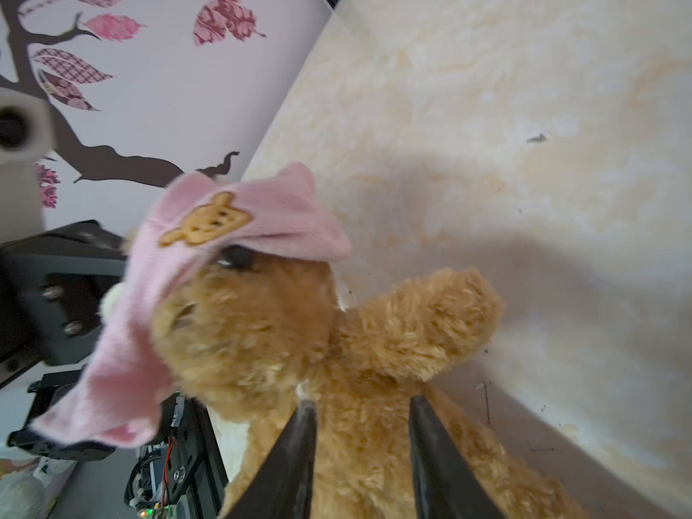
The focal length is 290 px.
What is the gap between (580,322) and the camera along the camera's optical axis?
0.167m

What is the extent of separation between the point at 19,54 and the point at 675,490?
2.654 feet

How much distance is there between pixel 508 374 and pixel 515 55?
26.6 centimetres

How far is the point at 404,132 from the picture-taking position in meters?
0.326

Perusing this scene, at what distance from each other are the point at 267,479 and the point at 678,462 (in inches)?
7.23

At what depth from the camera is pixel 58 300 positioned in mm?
164

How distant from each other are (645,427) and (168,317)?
0.735 ft

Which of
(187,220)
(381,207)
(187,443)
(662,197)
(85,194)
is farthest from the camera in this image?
(85,194)

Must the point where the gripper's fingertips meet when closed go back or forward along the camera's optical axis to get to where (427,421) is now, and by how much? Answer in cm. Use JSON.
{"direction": "back", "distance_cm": 1.7}

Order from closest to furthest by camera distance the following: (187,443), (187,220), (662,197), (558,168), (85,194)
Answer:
(187,220), (662,197), (558,168), (187,443), (85,194)

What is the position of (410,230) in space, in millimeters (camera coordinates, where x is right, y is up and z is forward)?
(61, 26, 273)

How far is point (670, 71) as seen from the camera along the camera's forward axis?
0.174 metres

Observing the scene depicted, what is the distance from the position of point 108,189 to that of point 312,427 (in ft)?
2.166

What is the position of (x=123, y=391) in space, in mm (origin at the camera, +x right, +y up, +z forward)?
(-98, -54, 136)

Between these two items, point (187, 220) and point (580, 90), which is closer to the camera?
point (187, 220)

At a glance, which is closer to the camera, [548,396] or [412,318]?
[412,318]

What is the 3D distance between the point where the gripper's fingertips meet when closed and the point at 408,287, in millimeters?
67

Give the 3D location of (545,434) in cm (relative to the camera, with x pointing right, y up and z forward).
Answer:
(11.3, -9.2, 16.2)

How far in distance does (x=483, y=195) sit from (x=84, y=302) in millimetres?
280

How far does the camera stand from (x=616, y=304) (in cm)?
15.8

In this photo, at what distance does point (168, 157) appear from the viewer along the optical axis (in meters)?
0.595

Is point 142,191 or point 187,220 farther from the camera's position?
point 142,191

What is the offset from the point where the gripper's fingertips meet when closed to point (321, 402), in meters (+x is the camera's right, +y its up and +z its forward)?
(-0.015, -0.017, 0.045)

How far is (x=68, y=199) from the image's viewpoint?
0.535 metres

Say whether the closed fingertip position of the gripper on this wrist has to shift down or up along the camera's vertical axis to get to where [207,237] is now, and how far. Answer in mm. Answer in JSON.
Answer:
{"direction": "up", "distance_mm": 55}

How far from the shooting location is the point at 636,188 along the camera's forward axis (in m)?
0.168

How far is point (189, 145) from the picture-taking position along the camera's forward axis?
60.7cm
